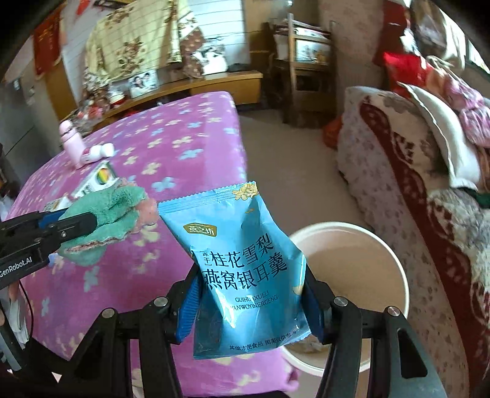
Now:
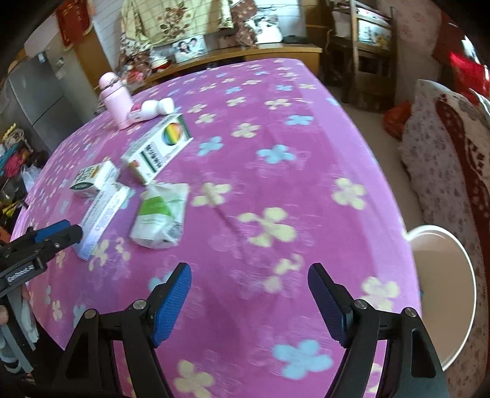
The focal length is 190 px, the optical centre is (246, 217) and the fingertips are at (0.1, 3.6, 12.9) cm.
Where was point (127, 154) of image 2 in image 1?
[75, 192]
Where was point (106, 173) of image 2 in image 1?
[63, 206]
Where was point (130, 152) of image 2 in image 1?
[76, 191]
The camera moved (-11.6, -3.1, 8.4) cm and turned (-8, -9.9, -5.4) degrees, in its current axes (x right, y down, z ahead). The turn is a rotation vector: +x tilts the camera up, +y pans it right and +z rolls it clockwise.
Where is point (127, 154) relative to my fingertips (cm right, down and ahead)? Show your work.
Same point in image 1: (75, 192)
Lens distortion: too large to triangulate
Estimated depth ≈ 19.8 cm
Right of the camera ≈ -15.3 cm
Down from the camera ≈ -8.1 cm
From the fingertips = (right, down, depth) - fingertips = (-15.3, -8.1, 19.8) - (0.1, 3.6, 12.9) = (-15.4, -11.7, 6.9) cm
Is that point where the fingertips would close? no
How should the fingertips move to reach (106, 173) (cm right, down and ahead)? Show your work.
Same point in image 1: (63, 206)
Lens distortion: too large to triangulate
Estimated depth ≈ 22.8 cm
Right of the camera ≈ -21.9 cm
Down from the camera ≈ -6.9 cm
From the fingertips = (right, down, depth) - fingertips = (-21.9, -6.9, 22.8) - (0.1, 3.6, 12.9) = (-22.0, -10.5, 9.9) cm
Is that point where the fingertips would close? no
